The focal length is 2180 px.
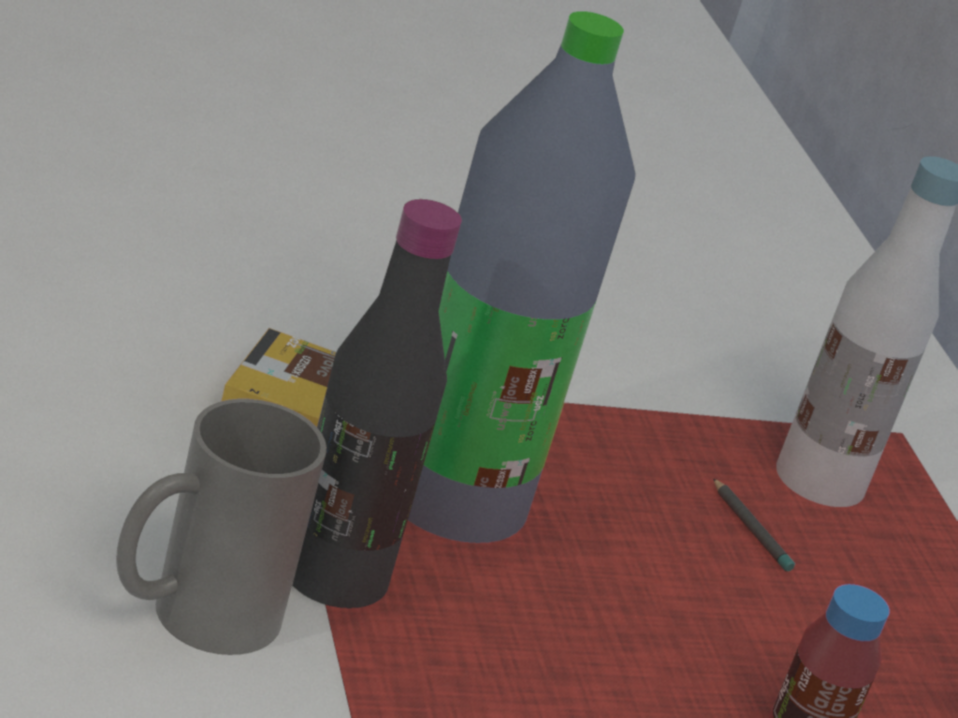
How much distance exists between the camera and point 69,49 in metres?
1.682

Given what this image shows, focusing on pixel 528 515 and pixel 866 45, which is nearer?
pixel 528 515

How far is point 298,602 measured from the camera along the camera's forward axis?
3.873 ft

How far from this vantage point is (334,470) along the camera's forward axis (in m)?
1.143

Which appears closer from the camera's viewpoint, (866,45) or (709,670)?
(709,670)

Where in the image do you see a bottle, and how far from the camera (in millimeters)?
(872, 350), 1334 millimeters

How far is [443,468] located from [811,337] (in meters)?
0.437

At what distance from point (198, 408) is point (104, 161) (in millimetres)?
302

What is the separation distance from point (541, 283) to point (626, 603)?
0.203m

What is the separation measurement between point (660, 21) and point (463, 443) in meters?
0.904

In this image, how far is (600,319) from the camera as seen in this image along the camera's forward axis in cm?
152.8

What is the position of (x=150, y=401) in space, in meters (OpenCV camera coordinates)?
(-0.197, 0.025, 1.307)

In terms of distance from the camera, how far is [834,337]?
4.434 feet

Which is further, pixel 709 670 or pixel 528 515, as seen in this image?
pixel 528 515

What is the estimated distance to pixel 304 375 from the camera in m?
1.322

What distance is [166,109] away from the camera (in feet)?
5.366

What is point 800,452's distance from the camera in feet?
4.551

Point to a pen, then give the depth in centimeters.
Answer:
[755,526], 133.9 centimeters

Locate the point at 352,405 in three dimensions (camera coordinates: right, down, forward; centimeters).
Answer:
(-6.5, 2.4, 112.1)
